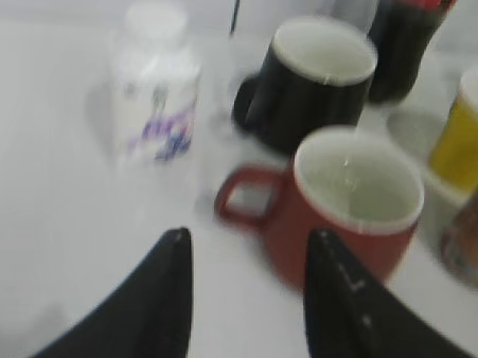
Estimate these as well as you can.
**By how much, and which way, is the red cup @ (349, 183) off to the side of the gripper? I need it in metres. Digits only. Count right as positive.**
0.071

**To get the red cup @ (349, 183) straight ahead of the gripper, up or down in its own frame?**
down

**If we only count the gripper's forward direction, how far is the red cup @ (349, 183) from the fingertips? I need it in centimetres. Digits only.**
21.4

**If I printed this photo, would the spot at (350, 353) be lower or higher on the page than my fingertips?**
lower

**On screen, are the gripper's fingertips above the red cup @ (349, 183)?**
no

